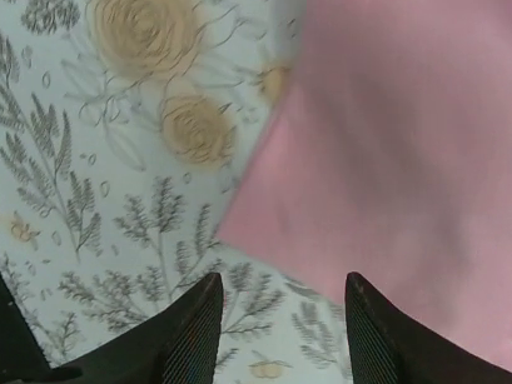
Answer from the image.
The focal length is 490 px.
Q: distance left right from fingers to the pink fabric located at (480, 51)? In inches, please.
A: right: 2.3 inches
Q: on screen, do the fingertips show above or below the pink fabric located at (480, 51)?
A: below
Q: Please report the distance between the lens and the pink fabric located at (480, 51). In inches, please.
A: 5.8 inches
